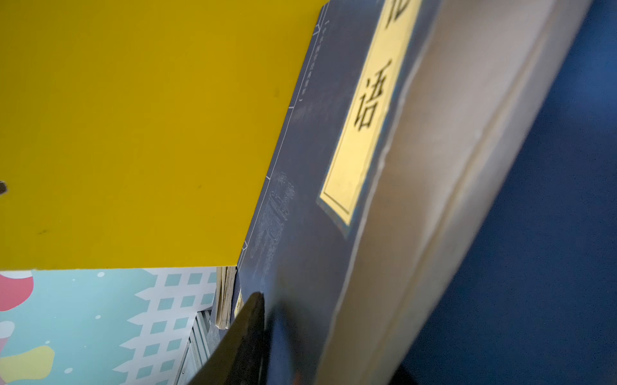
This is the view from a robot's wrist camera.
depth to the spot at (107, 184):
10.8 cm
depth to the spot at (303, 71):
14.9 cm
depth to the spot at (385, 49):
7.0 cm
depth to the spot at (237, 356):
6.4 cm
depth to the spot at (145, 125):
11.1 cm
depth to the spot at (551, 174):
6.4 cm
